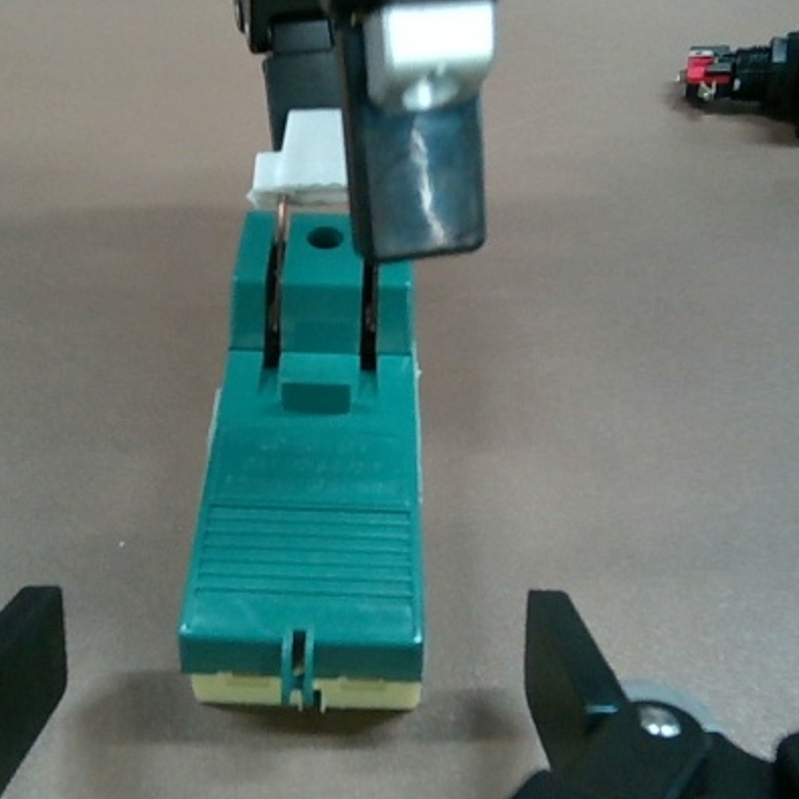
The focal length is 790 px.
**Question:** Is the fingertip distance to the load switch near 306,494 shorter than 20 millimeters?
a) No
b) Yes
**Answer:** a

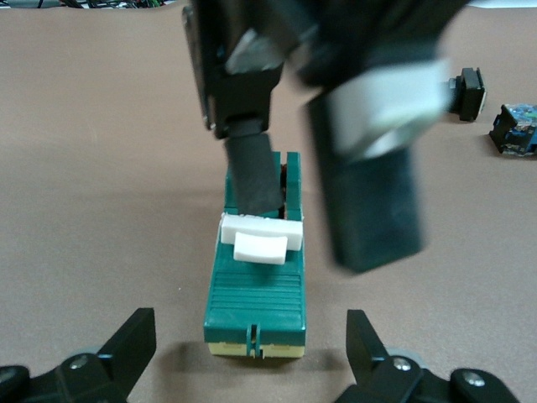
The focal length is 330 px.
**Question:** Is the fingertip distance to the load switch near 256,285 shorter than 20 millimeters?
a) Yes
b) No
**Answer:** b

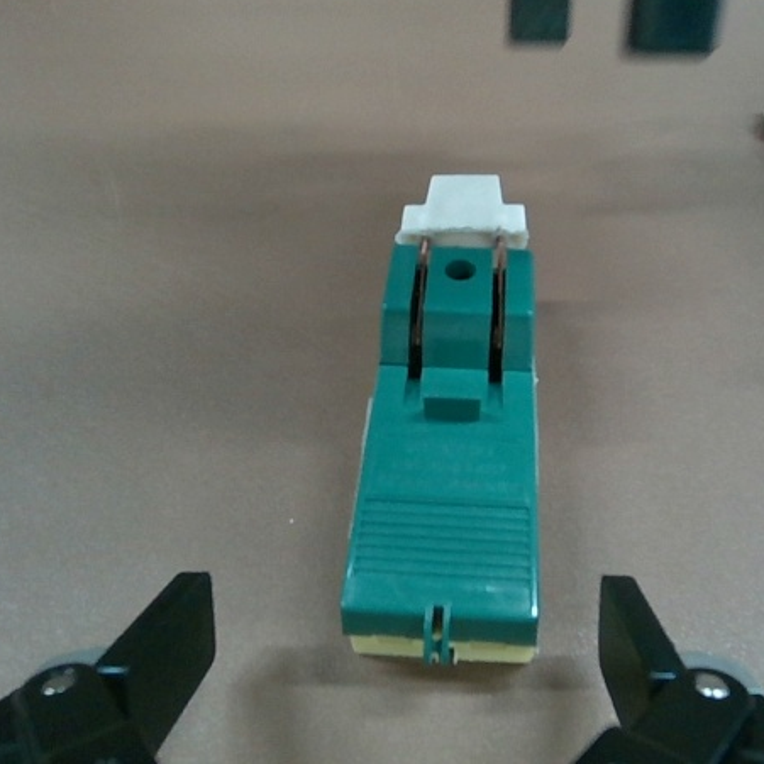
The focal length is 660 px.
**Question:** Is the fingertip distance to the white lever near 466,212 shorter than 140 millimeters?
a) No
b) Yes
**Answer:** b

